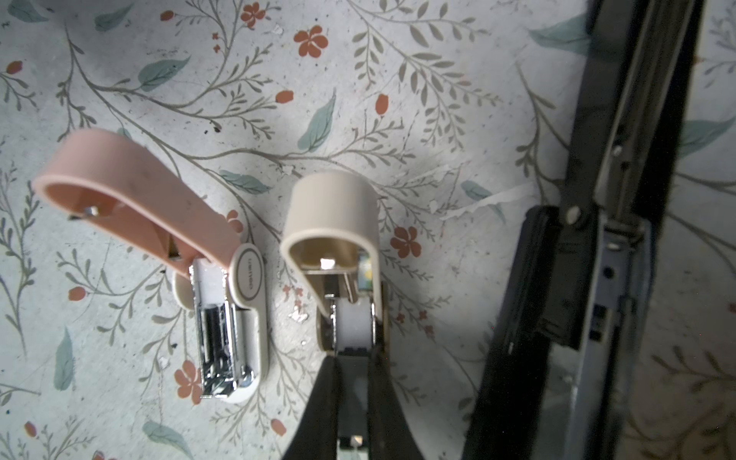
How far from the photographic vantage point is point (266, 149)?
0.426ft

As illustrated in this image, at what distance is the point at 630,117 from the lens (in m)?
0.086

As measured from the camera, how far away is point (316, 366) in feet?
0.394

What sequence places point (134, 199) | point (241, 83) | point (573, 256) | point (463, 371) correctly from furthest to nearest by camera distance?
point (241, 83), point (463, 371), point (573, 256), point (134, 199)

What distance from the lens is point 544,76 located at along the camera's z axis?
0.379 ft

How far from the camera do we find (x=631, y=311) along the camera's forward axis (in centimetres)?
8.2

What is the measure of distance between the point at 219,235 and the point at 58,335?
0.127m

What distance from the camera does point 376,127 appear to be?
12.4 cm

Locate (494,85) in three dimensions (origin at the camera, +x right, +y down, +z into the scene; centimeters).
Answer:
(6.4, -5.9, 11.8)

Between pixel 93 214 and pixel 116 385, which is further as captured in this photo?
pixel 116 385

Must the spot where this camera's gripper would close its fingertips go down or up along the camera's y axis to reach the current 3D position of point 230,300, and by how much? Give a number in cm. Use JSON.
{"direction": "up", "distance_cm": 2.1}

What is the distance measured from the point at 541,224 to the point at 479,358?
0.059m

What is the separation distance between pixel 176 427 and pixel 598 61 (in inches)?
9.42

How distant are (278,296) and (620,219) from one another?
135 millimetres

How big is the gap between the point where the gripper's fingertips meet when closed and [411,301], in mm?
39

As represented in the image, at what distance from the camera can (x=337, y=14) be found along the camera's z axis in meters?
0.129

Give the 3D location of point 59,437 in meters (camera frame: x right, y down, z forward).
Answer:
(-0.154, 0.105, 0.134)

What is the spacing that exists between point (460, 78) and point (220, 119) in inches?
4.73

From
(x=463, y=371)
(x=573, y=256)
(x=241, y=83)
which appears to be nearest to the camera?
(x=573, y=256)

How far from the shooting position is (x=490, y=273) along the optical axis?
0.113 meters

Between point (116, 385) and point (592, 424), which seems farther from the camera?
point (116, 385)

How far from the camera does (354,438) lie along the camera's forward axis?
8.7 cm

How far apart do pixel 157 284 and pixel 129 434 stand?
71 millimetres

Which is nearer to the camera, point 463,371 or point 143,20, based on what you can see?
point 463,371

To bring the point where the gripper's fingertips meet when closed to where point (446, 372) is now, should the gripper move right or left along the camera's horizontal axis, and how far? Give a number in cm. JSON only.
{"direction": "right", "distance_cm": 4.1}

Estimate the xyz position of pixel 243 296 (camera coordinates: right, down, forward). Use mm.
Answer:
(-46, 28, 107)

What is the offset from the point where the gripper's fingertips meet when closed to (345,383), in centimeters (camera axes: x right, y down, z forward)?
(-0.2, 0.0, -0.8)
